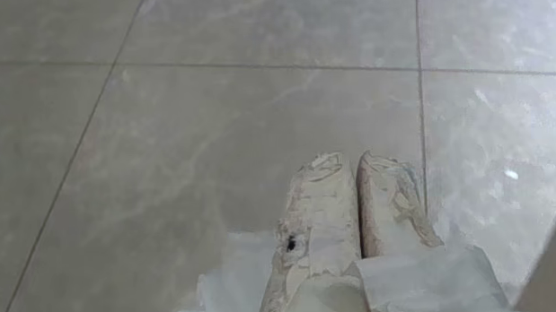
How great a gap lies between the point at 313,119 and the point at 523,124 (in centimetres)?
36.8

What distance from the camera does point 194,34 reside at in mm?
1247

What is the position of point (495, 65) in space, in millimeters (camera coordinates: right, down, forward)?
(414, -171, 1112)

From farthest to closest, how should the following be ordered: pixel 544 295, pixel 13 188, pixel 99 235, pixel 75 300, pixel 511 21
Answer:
pixel 511 21, pixel 13 188, pixel 99 235, pixel 75 300, pixel 544 295

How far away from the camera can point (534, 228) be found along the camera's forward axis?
0.860 meters

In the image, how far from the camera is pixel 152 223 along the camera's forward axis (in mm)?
927

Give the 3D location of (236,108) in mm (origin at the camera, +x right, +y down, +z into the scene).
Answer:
(-76, -86, 1089)

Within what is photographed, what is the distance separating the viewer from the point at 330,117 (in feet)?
3.451

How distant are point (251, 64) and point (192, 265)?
0.465m

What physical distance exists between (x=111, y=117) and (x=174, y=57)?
0.192m

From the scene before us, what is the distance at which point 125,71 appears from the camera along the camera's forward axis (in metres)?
1.183

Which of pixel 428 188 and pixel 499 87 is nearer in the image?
pixel 428 188

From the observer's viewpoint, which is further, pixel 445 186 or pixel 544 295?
pixel 445 186

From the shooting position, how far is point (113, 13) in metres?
1.319

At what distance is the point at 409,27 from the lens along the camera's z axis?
1208 mm

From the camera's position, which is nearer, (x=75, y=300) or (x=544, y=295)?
(x=544, y=295)

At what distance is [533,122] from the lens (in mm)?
1008

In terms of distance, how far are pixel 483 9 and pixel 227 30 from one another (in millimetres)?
538

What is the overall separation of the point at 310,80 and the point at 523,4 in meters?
0.501

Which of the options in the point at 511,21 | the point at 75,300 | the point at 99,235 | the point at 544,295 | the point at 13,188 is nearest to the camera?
the point at 544,295

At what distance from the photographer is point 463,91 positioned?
3.519 feet

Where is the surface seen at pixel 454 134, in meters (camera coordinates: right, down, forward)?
(0.305, -0.035, 1.002)

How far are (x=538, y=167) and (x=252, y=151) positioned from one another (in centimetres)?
47.8
